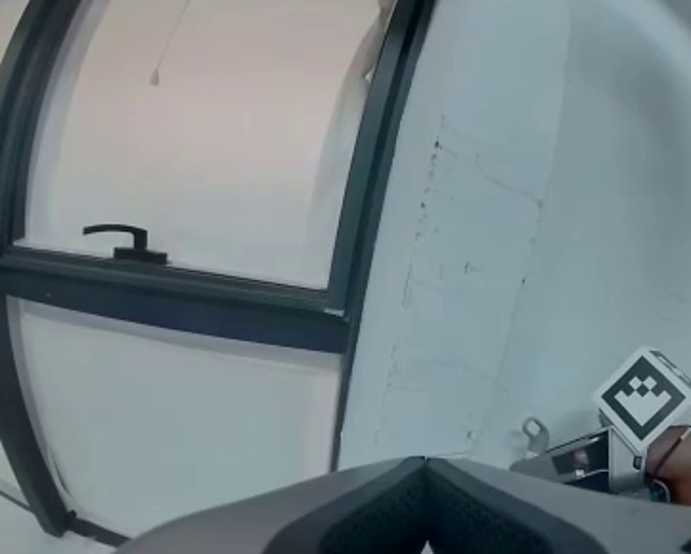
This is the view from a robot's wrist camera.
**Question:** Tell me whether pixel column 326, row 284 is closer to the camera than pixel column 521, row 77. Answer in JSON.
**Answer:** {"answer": false}

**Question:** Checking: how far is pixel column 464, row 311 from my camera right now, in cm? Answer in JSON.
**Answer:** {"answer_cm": 22.2}

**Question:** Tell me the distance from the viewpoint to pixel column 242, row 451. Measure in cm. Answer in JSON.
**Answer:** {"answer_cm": 61.9}

